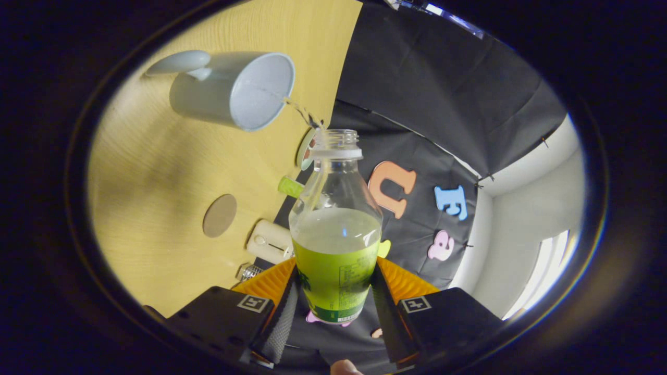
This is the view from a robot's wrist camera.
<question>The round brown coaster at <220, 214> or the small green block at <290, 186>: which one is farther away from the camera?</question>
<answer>the small green block</answer>
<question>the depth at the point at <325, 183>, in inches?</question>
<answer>3.8 inches</answer>
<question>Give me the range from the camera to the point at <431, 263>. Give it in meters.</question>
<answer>0.851 meters</answer>
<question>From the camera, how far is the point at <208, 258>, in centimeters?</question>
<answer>21.6 centimeters</answer>
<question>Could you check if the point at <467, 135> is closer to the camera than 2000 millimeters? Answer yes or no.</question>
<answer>yes</answer>
